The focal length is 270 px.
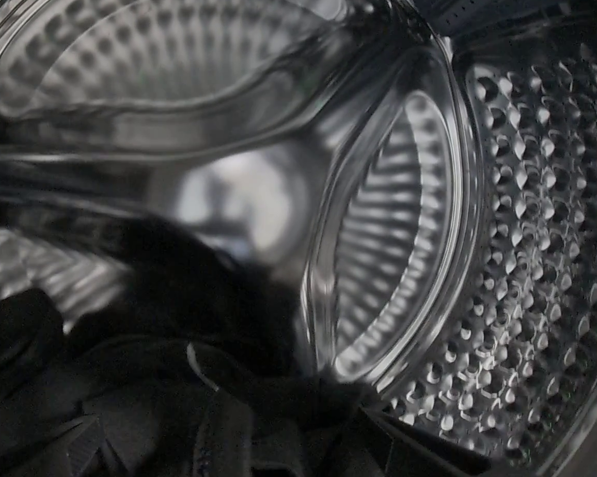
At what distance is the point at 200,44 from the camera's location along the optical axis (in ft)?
0.51

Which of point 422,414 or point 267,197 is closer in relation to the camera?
point 267,197

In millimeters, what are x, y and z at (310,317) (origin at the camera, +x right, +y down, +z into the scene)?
(10, 60, 205)

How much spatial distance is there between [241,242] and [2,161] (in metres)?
0.18

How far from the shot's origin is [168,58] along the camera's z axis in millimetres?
149

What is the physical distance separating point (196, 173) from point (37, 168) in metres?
0.11

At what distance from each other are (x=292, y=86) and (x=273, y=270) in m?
0.13

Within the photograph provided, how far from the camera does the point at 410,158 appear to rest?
0.834 ft

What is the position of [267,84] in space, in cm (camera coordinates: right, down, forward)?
(-1.6, -10.3, 17.0)

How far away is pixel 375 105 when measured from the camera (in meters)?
0.21

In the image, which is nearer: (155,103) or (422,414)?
(155,103)

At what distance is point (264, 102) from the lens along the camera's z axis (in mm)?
169

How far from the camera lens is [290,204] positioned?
183 millimetres

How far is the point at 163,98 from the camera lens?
0.15m

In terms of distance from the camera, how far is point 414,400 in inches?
9.80

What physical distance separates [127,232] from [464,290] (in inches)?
12.79

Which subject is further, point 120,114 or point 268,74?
point 268,74
